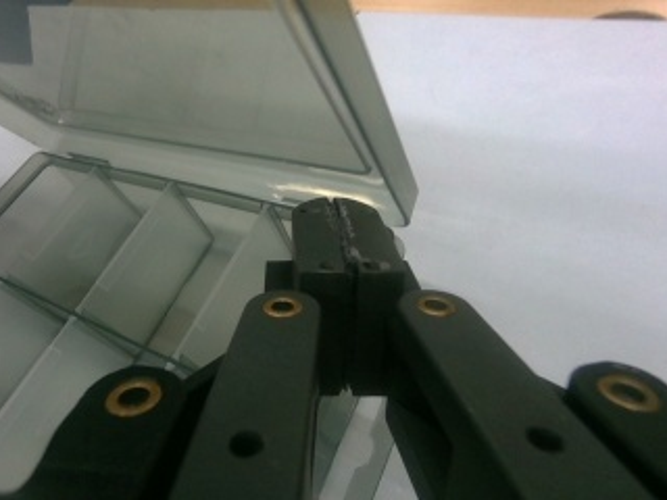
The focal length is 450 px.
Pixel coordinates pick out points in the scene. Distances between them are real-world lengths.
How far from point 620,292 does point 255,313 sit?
144mm

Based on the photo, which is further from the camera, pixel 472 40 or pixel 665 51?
pixel 472 40

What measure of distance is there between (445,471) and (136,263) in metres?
0.14

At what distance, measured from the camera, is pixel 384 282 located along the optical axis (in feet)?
0.28

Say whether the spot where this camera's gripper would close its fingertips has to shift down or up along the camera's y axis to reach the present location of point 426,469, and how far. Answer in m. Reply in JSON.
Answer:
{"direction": "down", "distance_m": 0.027}

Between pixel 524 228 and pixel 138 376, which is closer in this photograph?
pixel 138 376

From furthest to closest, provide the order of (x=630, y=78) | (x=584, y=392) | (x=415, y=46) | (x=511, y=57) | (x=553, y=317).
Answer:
(x=415, y=46), (x=511, y=57), (x=630, y=78), (x=553, y=317), (x=584, y=392)

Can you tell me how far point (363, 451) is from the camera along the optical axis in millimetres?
151

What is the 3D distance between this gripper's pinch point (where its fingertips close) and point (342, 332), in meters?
0.03

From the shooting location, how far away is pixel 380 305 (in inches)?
3.34

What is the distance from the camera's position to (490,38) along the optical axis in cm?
26.0

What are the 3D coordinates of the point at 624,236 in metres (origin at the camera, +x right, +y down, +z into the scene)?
(0.108, -0.005, 0.176)

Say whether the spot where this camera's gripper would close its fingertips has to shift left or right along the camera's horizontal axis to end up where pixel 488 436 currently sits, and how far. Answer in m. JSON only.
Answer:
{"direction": "right", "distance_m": 0.017}

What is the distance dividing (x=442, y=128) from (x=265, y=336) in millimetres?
186

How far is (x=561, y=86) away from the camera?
8.94 inches

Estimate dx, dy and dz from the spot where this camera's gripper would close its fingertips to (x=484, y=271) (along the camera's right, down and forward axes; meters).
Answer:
(0.058, 0.002, 0.067)

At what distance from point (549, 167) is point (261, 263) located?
13.0 centimetres

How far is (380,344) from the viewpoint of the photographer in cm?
8.6

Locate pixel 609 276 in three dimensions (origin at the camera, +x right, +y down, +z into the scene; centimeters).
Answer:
(9.8, 0.9, 16.9)

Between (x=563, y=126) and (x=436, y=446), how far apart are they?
0.622 ft

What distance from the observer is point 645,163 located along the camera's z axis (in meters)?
0.19

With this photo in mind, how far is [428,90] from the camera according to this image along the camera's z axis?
24.6 cm

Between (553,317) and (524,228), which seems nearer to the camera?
(553,317)

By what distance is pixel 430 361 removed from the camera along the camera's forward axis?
0.07 m

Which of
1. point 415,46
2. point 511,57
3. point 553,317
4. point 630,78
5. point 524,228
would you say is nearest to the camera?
point 553,317

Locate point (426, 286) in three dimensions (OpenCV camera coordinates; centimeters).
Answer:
(3.6, 1.4, 18.2)

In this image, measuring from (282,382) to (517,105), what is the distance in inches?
8.32
